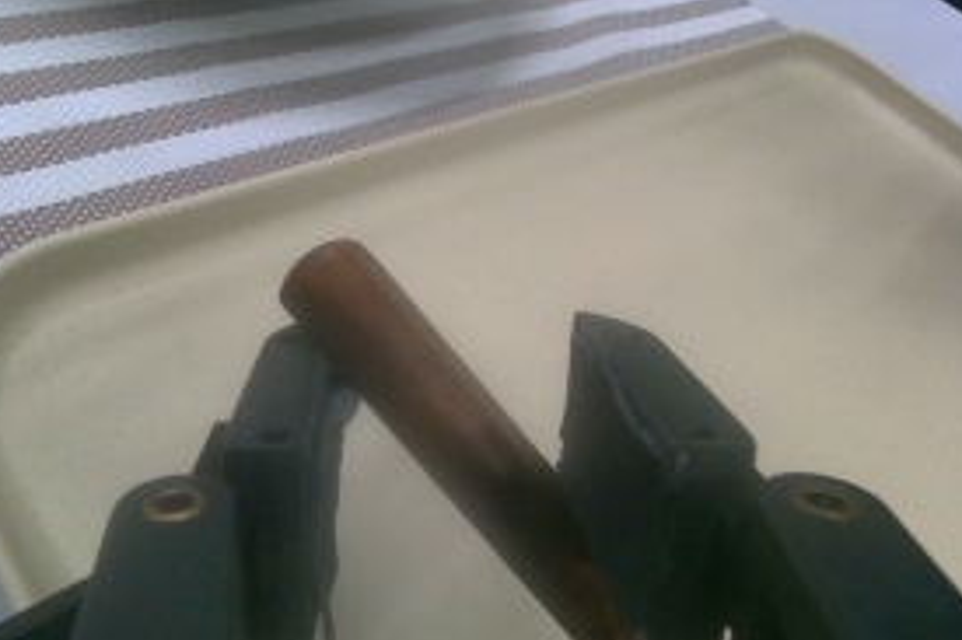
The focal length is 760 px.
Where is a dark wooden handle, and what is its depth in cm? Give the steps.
Pixel: (351, 309)
Opposite edges: (484, 532), (553, 473)
Span in the image = √((553 − 484)² + (532 − 473)²) = 91 px
True span ≈ 1.1 cm
Distance from the camera = focal length × true span ÷ span in the image = 760 × 1.1 ÷ 91 = 9.2 cm
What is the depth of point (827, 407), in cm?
19.1
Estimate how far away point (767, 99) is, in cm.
29.3
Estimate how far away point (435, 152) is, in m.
0.196
